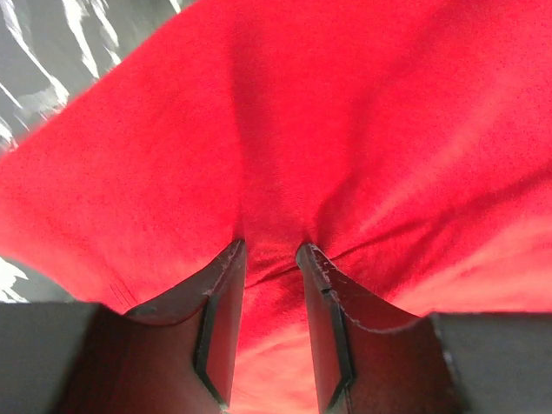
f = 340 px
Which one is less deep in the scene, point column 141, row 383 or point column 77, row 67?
Depth-wise, of point column 141, row 383 and point column 77, row 67, the nearer is point column 141, row 383.
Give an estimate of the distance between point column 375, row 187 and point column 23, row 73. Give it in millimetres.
The direct distance between point column 375, row 187 and point column 23, row 73 works out to 134mm.
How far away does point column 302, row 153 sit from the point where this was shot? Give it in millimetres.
Measured from the camera, point column 302, row 153 is 129mm away.
